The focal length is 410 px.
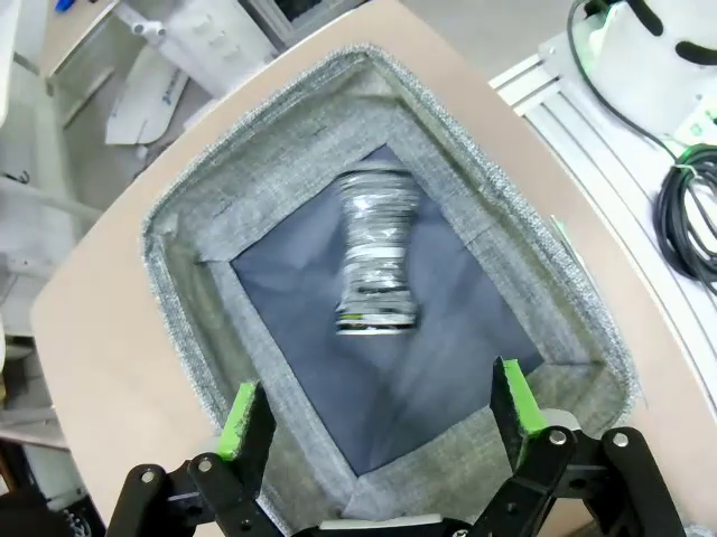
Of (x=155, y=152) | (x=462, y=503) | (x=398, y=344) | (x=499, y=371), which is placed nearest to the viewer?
(x=499, y=371)

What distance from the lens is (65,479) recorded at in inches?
48.73

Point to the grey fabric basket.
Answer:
(281, 134)

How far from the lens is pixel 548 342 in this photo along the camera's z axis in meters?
0.252

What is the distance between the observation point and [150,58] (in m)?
1.585

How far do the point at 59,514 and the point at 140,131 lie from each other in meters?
1.501

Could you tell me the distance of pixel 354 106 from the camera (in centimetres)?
29.7

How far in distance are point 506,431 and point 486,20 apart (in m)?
1.573

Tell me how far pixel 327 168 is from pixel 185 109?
5.008 ft

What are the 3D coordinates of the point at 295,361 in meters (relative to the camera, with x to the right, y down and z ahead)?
(-0.049, 0.067, 0.303)

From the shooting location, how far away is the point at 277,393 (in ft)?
0.985

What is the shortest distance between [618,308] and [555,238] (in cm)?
11.3

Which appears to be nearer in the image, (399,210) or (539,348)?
(539,348)

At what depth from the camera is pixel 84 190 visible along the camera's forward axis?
5.495 feet

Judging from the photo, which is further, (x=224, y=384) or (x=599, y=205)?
(x=599, y=205)

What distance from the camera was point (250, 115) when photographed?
257 millimetres

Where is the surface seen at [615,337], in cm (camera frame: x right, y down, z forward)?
(13.1, 3.2, 17.7)

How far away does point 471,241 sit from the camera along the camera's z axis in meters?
0.279
